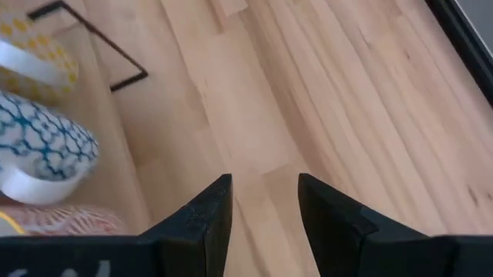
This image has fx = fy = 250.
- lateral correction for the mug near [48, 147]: 15.6 cm left
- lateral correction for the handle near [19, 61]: 17.2 cm left
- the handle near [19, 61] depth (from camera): 17.8 cm
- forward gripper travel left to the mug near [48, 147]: 7.6 cm
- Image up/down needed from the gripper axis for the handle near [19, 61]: up
